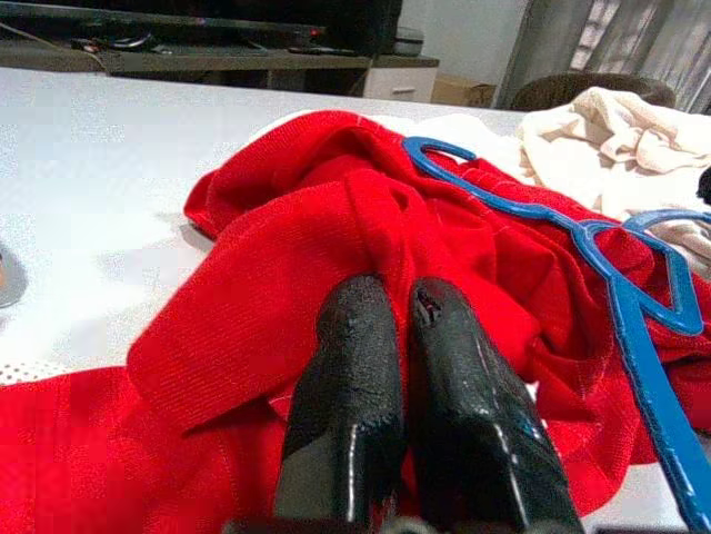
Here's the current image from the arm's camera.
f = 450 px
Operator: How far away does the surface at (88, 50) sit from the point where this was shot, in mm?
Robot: around 1068 millimetres
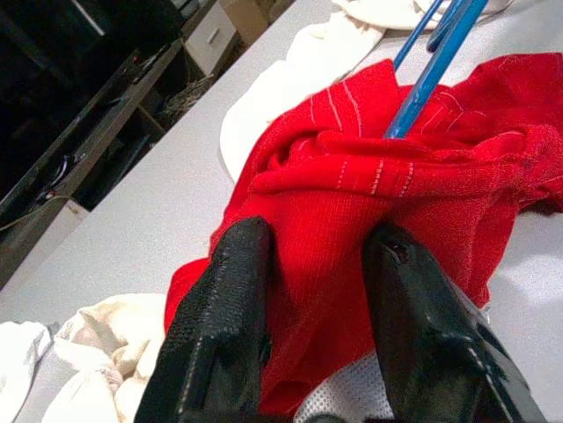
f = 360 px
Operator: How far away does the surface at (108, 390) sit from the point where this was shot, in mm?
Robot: around 201 millimetres
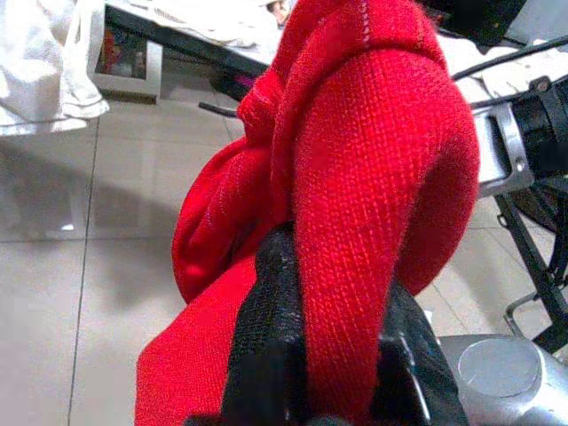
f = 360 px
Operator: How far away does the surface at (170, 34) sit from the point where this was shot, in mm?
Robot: around 399 millimetres
